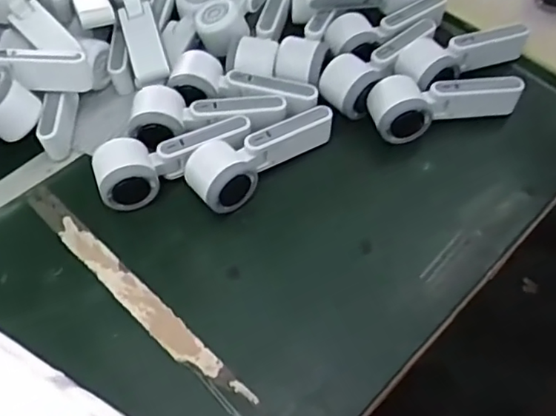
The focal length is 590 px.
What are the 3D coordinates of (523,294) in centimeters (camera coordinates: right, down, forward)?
(55.2, 19.4, 132.9)

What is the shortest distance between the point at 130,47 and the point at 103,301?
301 millimetres

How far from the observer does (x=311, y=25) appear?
69.8cm

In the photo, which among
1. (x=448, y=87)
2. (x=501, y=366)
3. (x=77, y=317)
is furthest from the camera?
(x=501, y=366)

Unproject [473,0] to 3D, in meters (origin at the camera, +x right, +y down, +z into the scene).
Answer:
(0.313, -0.333, 0.946)

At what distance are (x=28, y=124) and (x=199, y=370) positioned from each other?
32.4cm

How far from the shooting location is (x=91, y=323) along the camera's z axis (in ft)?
1.767

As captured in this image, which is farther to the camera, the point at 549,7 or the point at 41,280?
the point at 549,7

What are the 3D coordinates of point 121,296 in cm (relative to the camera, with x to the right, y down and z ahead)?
(-14.8, 8.4, 55.7)

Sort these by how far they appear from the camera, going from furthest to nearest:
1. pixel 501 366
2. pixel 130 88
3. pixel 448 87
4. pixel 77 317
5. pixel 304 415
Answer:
pixel 501 366 > pixel 130 88 > pixel 448 87 > pixel 77 317 > pixel 304 415

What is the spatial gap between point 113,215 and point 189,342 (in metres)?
0.170

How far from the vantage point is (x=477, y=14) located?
0.911 metres

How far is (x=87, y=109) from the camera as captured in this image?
692 mm

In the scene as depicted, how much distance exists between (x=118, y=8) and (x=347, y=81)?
0.284 m

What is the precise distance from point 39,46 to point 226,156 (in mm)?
267

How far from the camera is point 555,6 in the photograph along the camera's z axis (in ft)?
2.398

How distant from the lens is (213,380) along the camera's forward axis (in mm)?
511

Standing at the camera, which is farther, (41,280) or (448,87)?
(448,87)

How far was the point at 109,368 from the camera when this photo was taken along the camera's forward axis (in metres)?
0.512

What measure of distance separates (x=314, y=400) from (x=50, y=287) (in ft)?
0.880

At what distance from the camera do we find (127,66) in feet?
2.237

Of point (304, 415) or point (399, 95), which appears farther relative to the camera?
point (399, 95)

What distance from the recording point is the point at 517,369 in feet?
3.861
